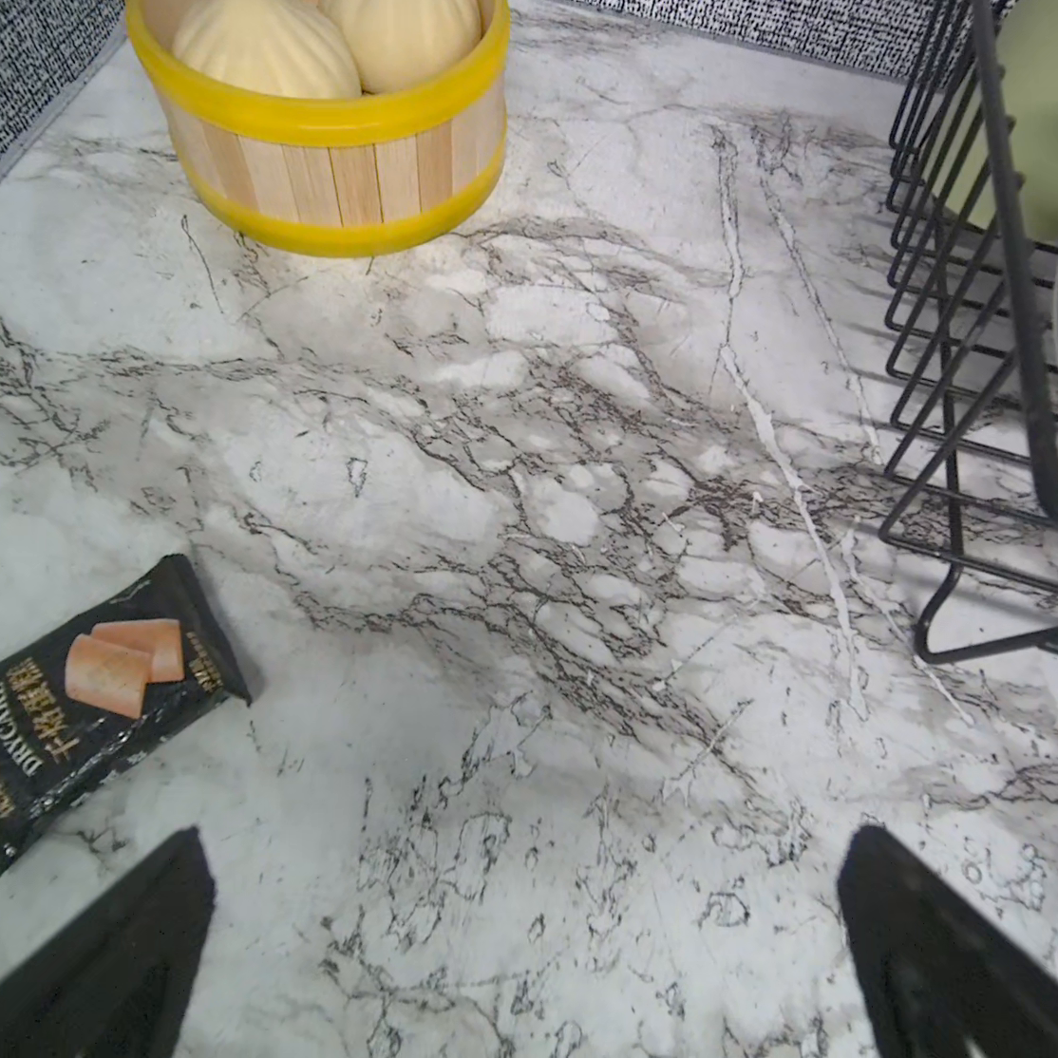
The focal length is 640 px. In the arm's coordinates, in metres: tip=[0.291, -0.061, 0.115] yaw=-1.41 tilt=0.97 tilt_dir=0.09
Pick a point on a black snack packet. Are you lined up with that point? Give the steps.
Black snack packet: at (86, 699)
Going straight down, the gripper lands at: (473, 864)
Error right in the image ≈ -0.112 m
Error up in the image ≈ 0.038 m
Image right, in the arm's axes = (cos(yaw), sin(yaw)) = (cos(-1.41), sin(-1.41)) = (0.160, -0.987)
Image up, in the arm's axes = (-sin(yaw), cos(yaw)) = (0.987, 0.160)
Move = error right · image right + error up · image up = -0.112 · (0.160, -0.987) + 0.038 · (0.987, 0.160) = (0.020, 0.117) m
Goal = tip + move = (0.291, -0.061) + (0.020, 0.117) = (0.311, 0.056) m
Length of the move = √(0.020² + 0.117²) = 0.119 m
Lined up (within 0.02 m)? 0.119 ≥ 0.02, so no
